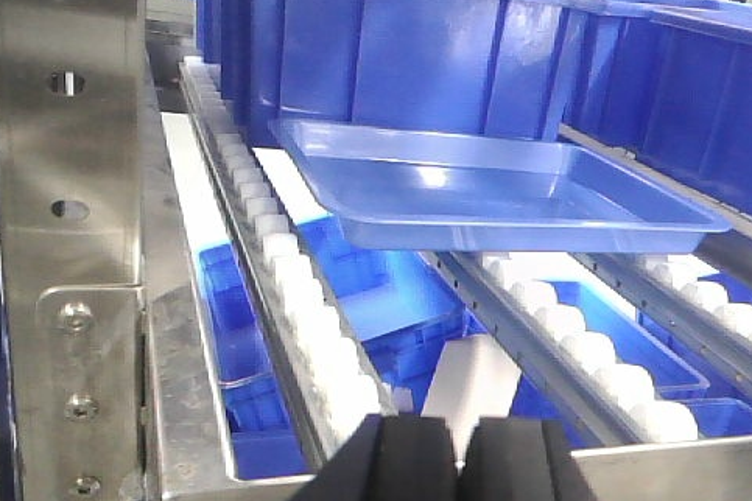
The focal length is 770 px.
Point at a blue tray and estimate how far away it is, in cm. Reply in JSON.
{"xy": [486, 187], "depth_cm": 67.2}
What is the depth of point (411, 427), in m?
0.11
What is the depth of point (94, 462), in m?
0.36
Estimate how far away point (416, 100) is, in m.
0.72
